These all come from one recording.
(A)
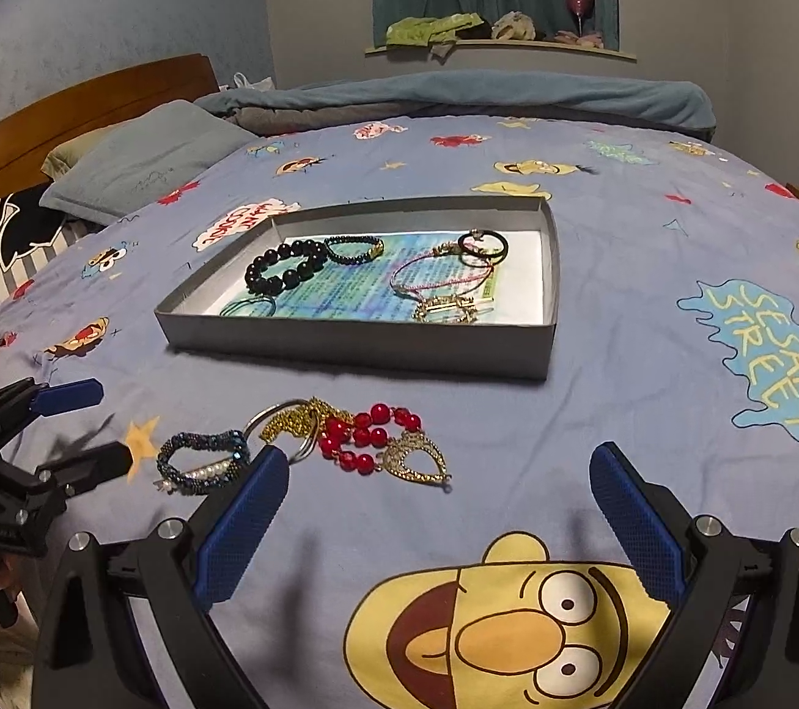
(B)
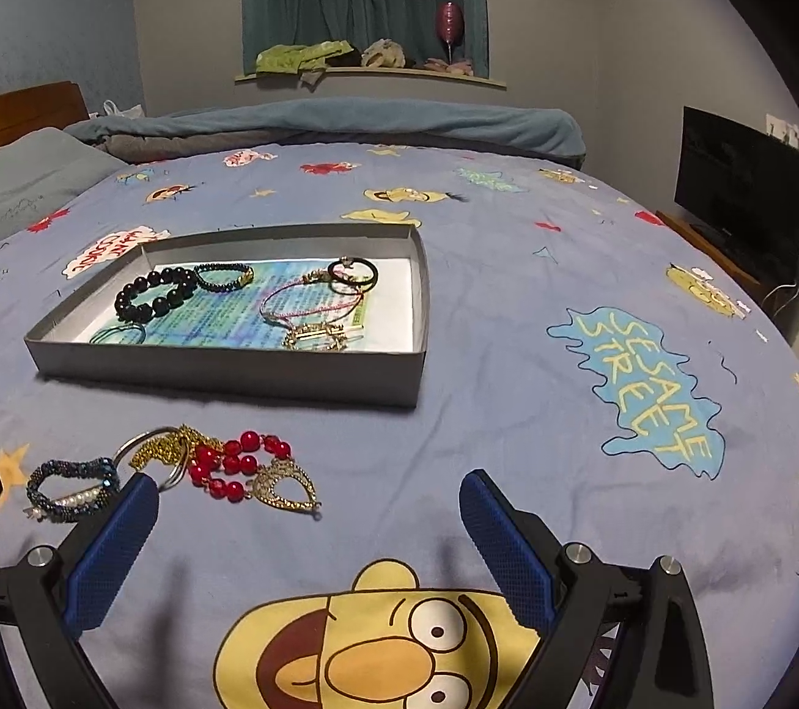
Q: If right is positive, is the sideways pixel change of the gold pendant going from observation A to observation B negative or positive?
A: Negative
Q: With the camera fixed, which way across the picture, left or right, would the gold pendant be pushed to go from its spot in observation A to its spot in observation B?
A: Left
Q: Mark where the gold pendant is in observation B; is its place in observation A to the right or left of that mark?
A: Right
